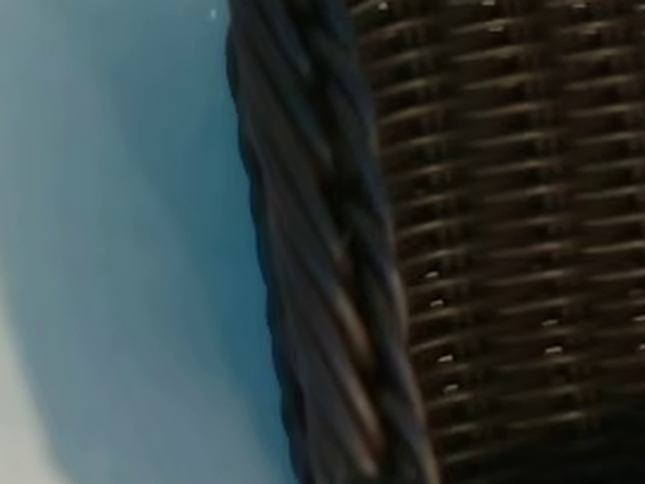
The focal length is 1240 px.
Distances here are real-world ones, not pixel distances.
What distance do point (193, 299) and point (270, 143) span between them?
0.129 feet

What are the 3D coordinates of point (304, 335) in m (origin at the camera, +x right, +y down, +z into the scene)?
(-0.001, 0.007, 0.099)

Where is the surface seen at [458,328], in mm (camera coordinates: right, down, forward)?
(15, 9, 139)

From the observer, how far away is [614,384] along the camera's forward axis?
145 mm

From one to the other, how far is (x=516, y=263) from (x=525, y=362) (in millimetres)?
11

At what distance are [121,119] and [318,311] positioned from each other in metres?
0.041

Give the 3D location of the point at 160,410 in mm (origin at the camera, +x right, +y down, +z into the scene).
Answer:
(-17, 18, 132)

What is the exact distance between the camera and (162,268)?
0.431ft

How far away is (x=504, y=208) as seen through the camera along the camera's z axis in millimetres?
139

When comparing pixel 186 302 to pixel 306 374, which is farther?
pixel 186 302

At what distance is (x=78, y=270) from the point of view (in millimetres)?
128

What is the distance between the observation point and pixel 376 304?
0.100 m

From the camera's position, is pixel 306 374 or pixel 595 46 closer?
pixel 306 374

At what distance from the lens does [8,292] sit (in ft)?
0.409

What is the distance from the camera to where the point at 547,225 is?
0.140 meters

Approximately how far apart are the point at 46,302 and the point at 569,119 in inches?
2.37

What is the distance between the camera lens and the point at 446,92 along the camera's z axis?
13.6 cm

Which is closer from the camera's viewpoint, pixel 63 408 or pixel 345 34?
pixel 345 34

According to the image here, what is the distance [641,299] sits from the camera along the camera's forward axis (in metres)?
0.144
